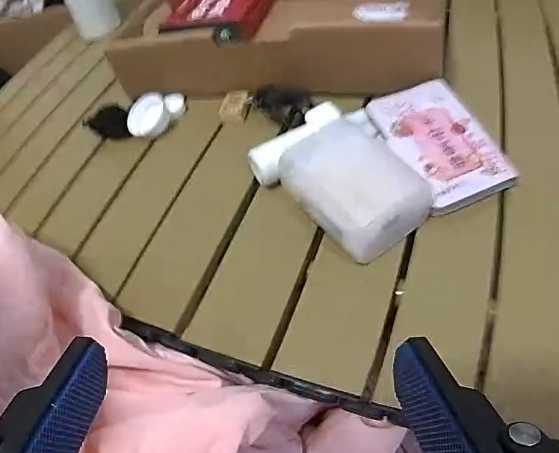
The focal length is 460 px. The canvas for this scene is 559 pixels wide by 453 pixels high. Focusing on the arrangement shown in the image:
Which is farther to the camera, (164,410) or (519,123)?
(519,123)

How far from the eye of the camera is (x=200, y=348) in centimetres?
26.4

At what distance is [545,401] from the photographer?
0.669 ft

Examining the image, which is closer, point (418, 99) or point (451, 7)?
point (418, 99)

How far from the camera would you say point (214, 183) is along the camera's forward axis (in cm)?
34.8

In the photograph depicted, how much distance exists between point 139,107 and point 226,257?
0.19 m

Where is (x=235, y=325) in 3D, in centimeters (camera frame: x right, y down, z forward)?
(-2.6, 5.9, 27.1)

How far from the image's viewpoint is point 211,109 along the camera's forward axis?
412 millimetres

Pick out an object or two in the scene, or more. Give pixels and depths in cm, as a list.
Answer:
- red box [218, 4]: 48.0 cm
- pink booklet [446, 145]: 30.1 cm
- cardboard tray [279, 49]: 36.1 cm

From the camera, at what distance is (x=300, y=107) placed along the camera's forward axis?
0.37 meters

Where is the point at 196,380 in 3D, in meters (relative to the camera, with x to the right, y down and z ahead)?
(-0.045, 0.086, 0.245)

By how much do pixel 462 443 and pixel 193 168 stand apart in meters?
0.32

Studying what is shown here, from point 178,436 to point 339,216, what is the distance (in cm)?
15.3

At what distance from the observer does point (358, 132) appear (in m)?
0.30

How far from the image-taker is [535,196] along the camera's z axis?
286mm

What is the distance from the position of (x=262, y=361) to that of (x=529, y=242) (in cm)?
18.3

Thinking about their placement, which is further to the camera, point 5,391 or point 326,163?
point 326,163

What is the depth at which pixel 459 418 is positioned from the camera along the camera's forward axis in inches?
3.14
